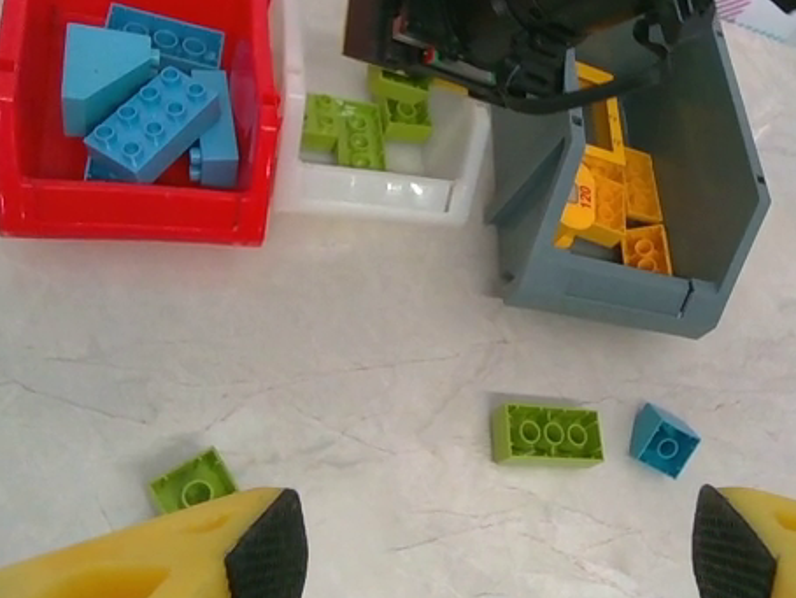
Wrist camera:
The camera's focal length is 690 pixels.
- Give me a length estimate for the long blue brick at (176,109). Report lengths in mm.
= 66
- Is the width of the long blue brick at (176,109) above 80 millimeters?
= No.
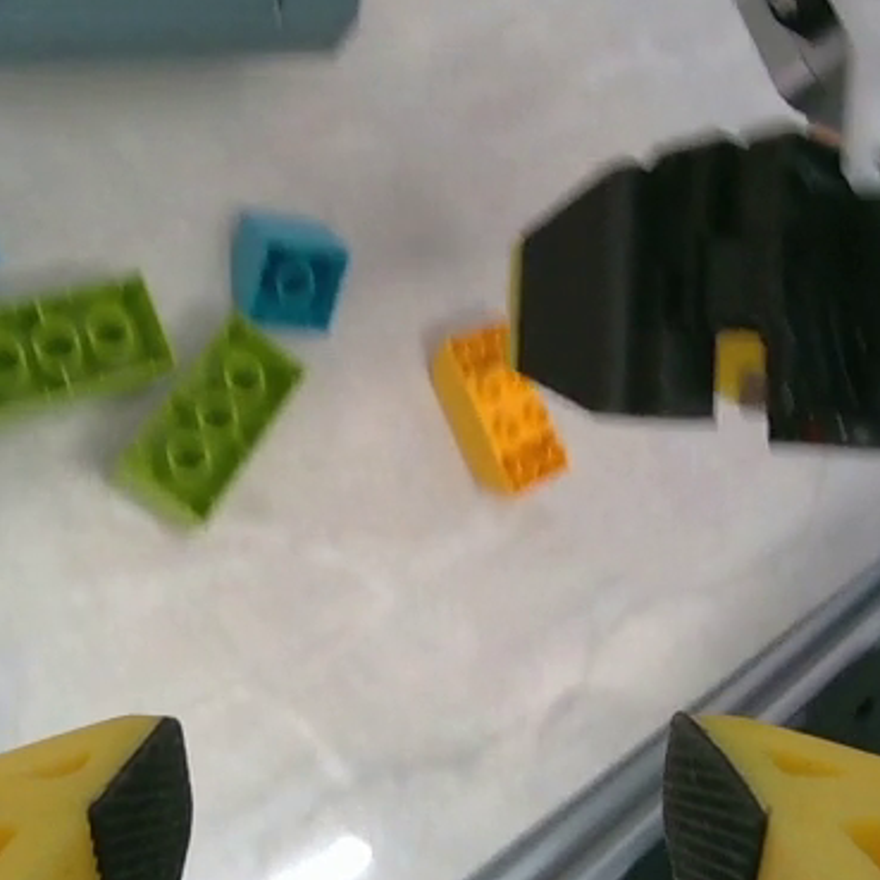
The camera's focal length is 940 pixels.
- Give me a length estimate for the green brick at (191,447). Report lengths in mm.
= 65
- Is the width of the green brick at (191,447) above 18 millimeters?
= Yes.
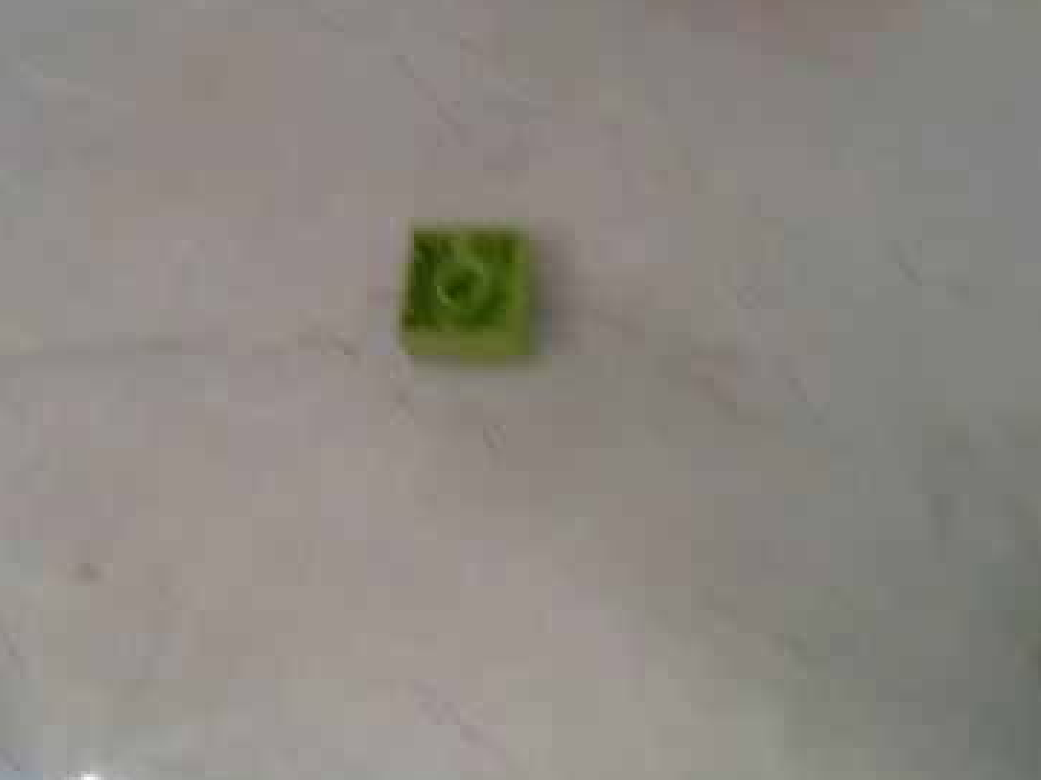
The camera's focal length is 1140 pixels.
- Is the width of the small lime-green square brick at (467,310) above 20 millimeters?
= Yes.
